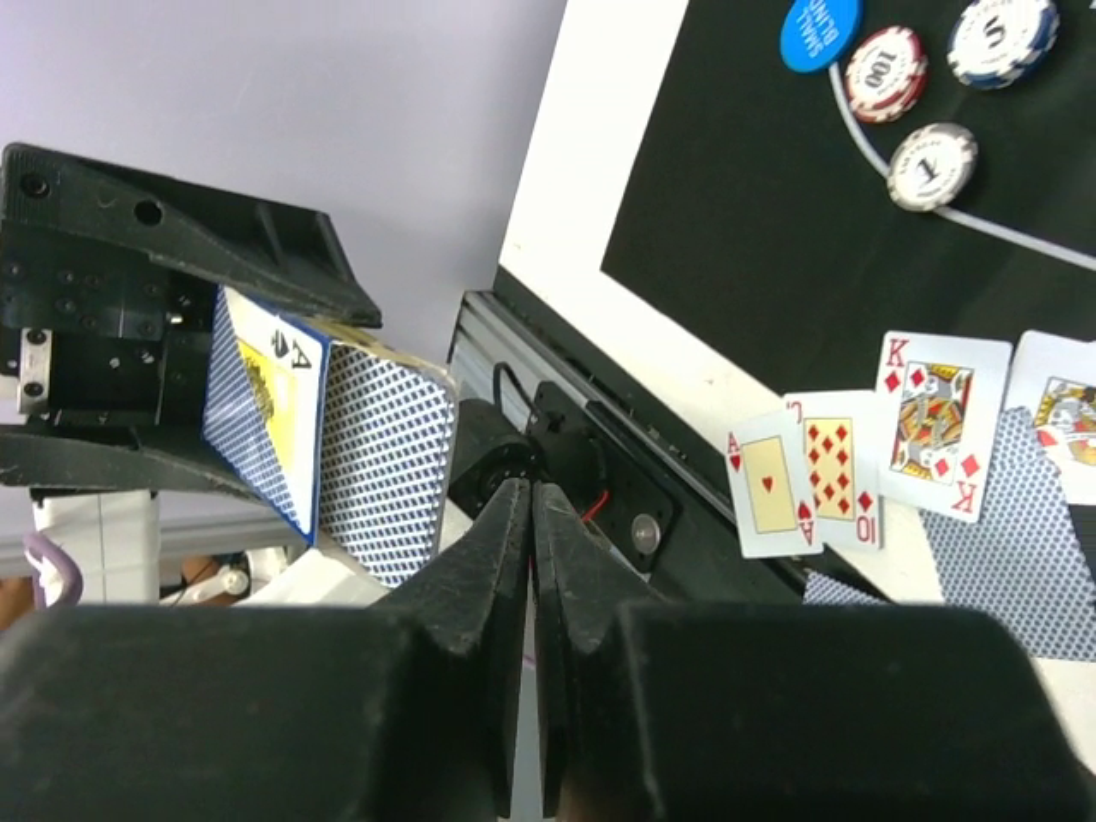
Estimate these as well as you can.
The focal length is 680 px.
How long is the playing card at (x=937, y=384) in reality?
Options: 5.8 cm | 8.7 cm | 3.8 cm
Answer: 8.7 cm
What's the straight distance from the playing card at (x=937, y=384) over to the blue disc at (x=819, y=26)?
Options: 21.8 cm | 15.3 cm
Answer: 21.8 cm
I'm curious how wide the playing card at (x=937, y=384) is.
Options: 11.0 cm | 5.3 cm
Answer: 5.3 cm
